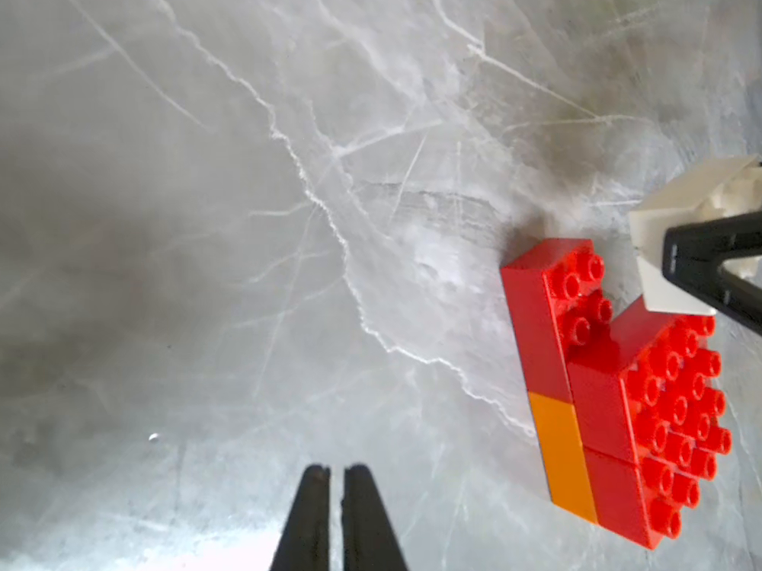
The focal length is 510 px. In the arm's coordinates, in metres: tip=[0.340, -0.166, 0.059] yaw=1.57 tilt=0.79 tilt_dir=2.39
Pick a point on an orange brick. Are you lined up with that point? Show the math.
Orange brick: pixel (558, 437)
Spot straight below the gripper: (231, 429)
Offset right in the picture ≈ 0.129 m
Offset up in the picture ≈ -0.023 m
Picture right, in the arm's axes = (cos(yaw), sin(yaw)) = (cos(1.57), sin(1.57)) = (0.001, 1.000)
Picture up, in the arm's axes = (-sin(yaw), cos(yaw)) = (-1.000, 0.001)
Move = offset right × picture right + offset up × picture up = 0.129 × (0.001, 1.000) + (-0.023) × (-1.000, 0.001) = (0.023, 0.129) m
Target = tip + move = (0.340, -0.166) + (0.023, 0.129) = (0.363, -0.037) m
Distance to move = √(0.023² + 0.129²) = 0.131 m
Lined up (within 0.02 m)? 0.131 ≥ 0.02, so no
